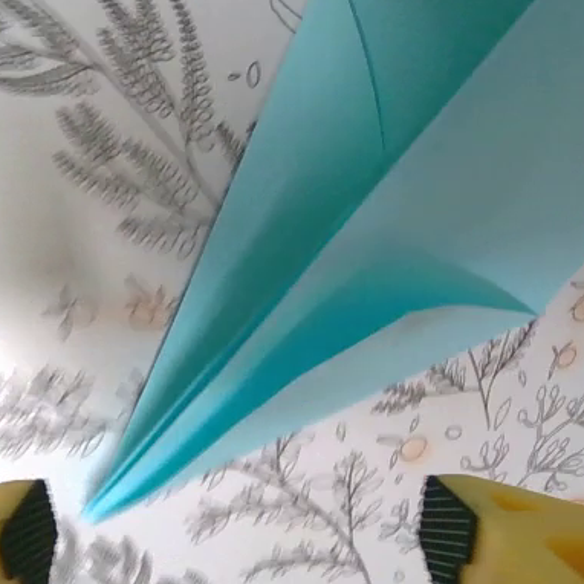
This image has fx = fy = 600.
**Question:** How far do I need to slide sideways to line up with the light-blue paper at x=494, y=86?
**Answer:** 0.05 meters to the right

